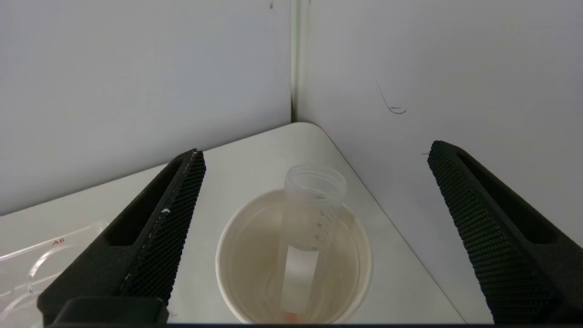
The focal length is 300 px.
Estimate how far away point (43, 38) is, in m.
0.20
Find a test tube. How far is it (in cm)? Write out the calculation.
Location: (314, 187)
Edges: (279, 241), (328, 246)
Span in the image = √((328 - 279)² + (246 - 241)²) = 49 px
Real span ≈ 2.7 cm
Distance = focal length × real span / span in the image = 300 × 2.7 / 49 = 16.5 cm
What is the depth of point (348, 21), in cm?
21.0
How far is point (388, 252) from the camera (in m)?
0.24
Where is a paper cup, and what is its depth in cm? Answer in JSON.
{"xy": [246, 261], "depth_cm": 15.7}
